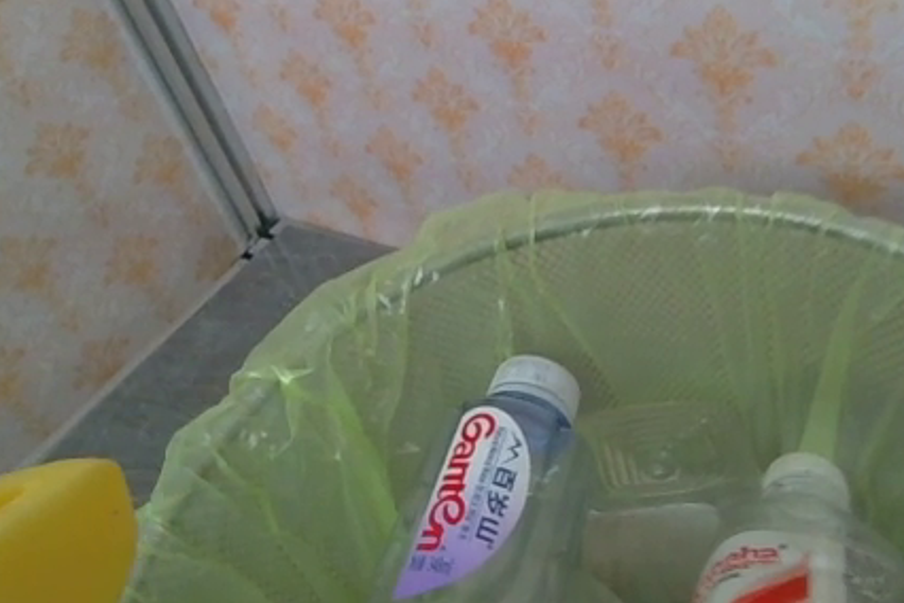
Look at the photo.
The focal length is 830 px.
<question>Which direction in the camera image, right or left, would you advise sending the gripper so it ends up nearer the red-and-white label at (788, 589)?</question>
<answer>right</answer>
<question>If someone meant to list the purple-and-white label at (487, 502) and the red-and-white label at (788, 589) from left to right but mistakenly went right to left, which would they name first, the purple-and-white label at (487, 502) or the red-and-white label at (788, 589)?</question>
<answer>the red-and-white label</answer>
